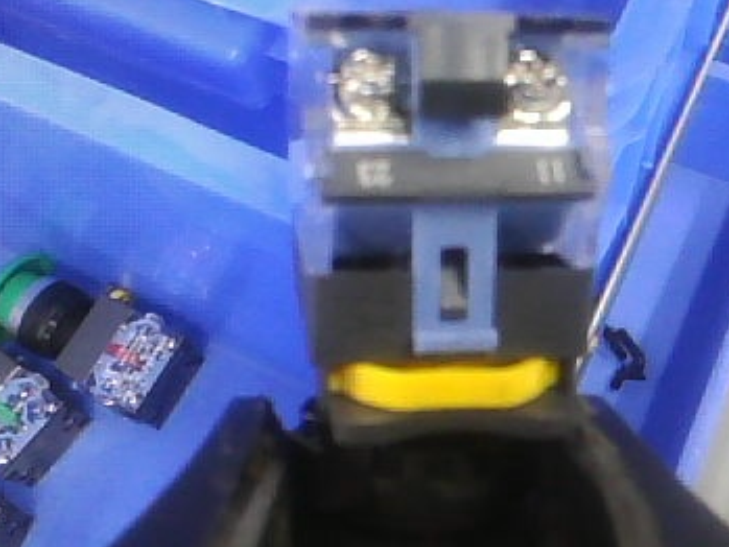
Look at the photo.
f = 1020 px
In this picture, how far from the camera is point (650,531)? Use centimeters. Point (650,531) sits 8.8 cm from the camera.
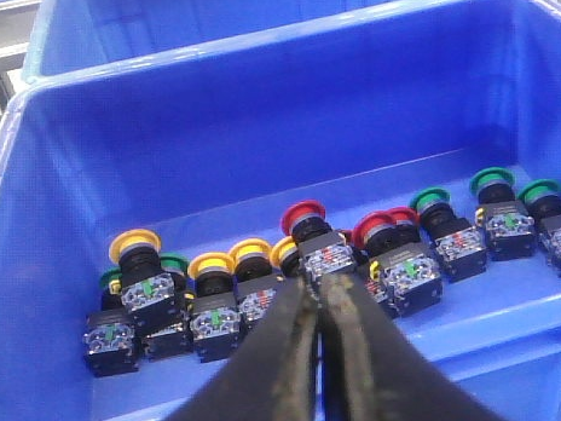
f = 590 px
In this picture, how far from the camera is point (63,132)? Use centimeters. Point (63,132) sits 48.6 cm from the camera.
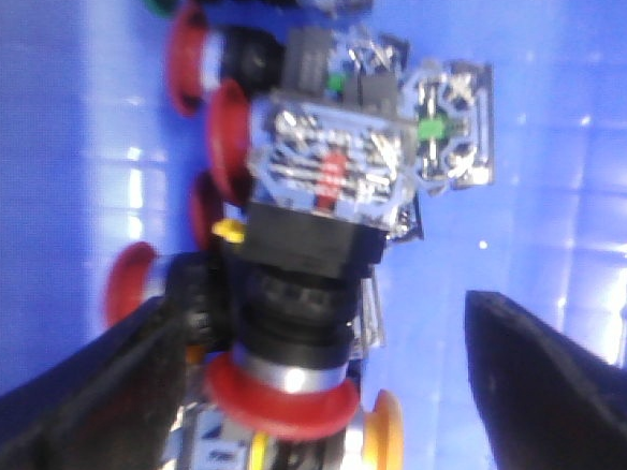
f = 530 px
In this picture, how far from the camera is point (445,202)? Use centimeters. Point (445,202) sits 19.7 cm from the camera.
